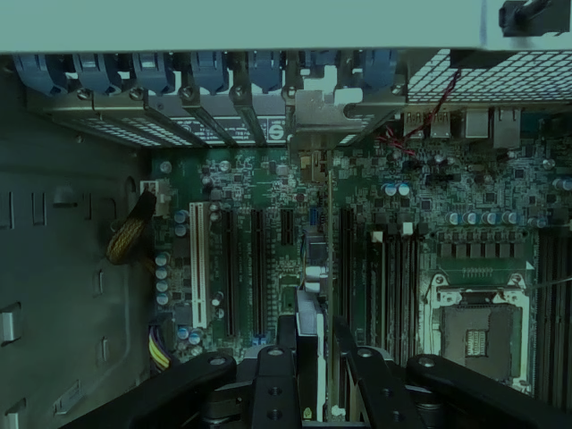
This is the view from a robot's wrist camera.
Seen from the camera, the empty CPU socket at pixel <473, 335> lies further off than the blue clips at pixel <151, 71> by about 129 mm.
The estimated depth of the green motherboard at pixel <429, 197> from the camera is 247 mm.
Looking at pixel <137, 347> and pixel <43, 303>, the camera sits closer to pixel <43, 303>.
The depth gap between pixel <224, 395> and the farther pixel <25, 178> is 45 mm.
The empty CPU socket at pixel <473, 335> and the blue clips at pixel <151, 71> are 262 mm apart.
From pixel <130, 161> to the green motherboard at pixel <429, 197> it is 205 mm.
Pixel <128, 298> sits 224 mm from the camera.
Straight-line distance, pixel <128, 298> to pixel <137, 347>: 37 mm.
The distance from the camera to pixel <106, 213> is 202 mm.
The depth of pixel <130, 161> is 231 mm.
